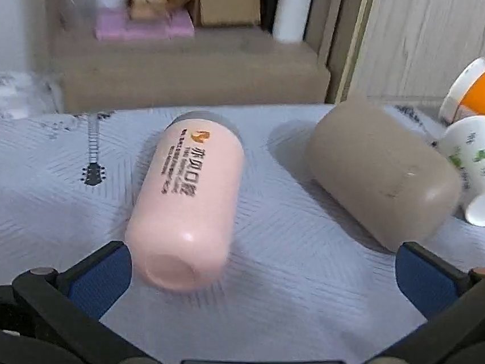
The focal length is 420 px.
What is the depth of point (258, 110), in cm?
41.3
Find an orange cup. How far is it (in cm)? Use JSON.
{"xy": [480, 91], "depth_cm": 40.4}
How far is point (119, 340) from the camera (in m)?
0.07
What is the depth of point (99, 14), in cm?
71.8
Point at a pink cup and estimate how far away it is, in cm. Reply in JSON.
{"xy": [180, 225], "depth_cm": 21.5}
